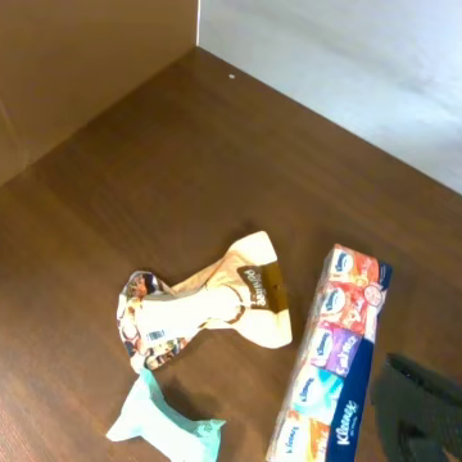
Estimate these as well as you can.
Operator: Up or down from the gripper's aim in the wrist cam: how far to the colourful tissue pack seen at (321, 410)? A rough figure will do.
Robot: Down: 0.29 metres.
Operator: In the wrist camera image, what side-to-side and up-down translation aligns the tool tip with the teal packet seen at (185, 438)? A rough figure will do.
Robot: Right: 0.02 metres, down: 0.31 metres.
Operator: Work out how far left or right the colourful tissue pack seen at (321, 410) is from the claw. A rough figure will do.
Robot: Right: 0.16 metres.
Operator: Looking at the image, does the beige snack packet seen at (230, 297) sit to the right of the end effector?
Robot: Yep.
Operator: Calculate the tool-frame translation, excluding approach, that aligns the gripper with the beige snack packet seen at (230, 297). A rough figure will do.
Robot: Right: 0.07 metres, down: 0.23 metres.
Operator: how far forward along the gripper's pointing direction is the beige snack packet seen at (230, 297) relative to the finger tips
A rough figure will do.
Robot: 0.36 metres.
